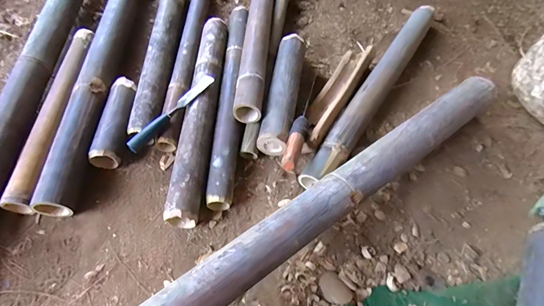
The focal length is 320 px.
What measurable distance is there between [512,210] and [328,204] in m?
0.406

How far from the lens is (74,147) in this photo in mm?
582

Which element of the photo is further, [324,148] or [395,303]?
[324,148]

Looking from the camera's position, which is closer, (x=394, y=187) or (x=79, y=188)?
(x=79, y=188)

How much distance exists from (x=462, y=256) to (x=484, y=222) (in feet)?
0.298

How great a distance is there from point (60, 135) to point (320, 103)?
1.809ft

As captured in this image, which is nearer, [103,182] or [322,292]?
[322,292]

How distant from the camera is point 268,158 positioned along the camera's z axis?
683 mm

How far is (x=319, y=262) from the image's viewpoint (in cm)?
58.1

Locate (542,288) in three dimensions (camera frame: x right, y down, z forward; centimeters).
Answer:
(41.6, 21.1, 54.0)

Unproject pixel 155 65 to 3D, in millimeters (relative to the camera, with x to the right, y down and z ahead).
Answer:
(-270, -202, 722)

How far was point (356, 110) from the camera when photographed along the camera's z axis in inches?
27.12

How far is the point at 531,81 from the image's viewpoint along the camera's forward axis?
29.54 inches

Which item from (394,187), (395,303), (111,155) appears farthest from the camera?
(394,187)

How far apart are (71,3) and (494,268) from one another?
108.5cm

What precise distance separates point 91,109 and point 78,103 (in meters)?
0.028

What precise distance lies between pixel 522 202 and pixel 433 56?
1.278ft

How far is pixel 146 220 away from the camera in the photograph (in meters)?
0.587

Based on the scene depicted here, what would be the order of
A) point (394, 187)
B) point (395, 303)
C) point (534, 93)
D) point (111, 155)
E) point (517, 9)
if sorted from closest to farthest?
point (395, 303) < point (111, 155) < point (394, 187) < point (534, 93) < point (517, 9)

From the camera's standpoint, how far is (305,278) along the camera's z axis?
56.4 cm

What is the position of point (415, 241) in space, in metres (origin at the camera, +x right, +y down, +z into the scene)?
(0.258, 0.163, 0.614)

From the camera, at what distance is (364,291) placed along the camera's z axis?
1.837 ft

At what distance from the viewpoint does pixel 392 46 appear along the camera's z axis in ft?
2.668
